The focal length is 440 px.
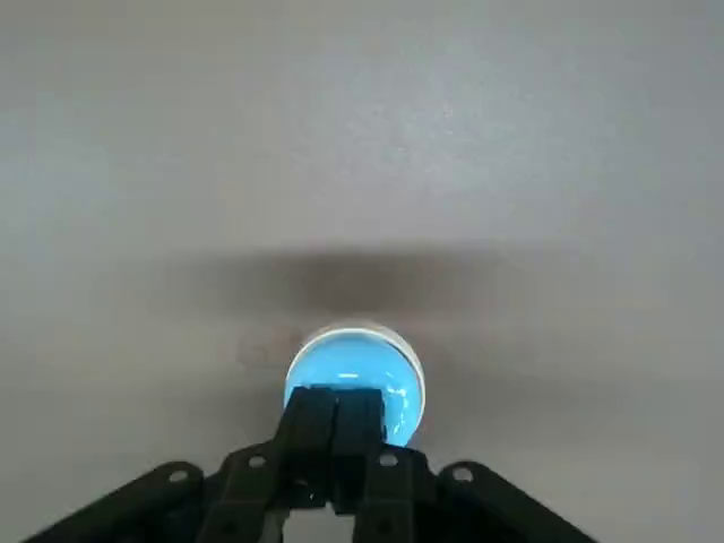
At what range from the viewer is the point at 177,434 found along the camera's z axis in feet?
0.706

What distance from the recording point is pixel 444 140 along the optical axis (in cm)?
18.6

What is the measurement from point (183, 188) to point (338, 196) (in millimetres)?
70

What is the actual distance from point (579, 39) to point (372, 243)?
11.9cm

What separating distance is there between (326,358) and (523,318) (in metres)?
0.090

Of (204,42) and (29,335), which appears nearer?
(204,42)

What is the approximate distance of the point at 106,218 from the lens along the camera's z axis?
20.0 cm

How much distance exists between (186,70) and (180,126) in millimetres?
23

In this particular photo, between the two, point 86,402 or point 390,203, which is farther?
point 86,402

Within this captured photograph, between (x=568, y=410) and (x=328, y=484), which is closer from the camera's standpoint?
(x=328, y=484)

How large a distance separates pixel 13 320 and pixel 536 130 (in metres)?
0.259

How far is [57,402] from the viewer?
21.6cm

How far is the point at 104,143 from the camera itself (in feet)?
0.638

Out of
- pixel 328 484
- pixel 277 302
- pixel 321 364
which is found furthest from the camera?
pixel 277 302

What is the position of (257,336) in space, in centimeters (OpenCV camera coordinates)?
(-5.1, 2.8, 20.5)

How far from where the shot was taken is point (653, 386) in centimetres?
19.7

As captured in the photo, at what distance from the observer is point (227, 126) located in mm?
190

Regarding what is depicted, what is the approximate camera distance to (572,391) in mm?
200

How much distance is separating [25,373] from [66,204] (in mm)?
88

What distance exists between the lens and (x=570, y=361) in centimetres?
19.8

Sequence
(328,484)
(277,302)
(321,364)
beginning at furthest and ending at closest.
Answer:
(277,302) → (321,364) → (328,484)

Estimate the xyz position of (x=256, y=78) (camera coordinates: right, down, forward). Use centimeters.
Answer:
(-4.7, -8.5, 18.7)

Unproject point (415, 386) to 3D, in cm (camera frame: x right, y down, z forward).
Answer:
(2.1, 4.6, 18.5)
